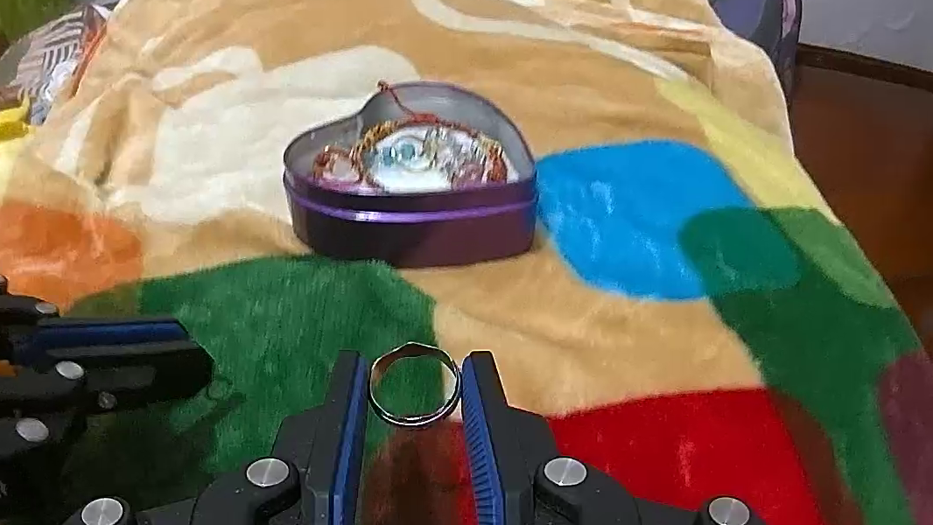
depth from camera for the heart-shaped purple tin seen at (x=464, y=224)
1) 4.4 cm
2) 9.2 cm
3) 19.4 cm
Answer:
3) 19.4 cm
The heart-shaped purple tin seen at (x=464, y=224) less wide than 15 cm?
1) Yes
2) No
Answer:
1) Yes
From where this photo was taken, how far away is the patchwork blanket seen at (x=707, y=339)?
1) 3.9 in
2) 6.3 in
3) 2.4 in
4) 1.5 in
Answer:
2) 6.3 in
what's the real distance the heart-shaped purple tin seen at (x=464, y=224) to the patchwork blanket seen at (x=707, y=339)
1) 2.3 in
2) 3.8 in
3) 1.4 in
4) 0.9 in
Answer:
2) 3.8 in
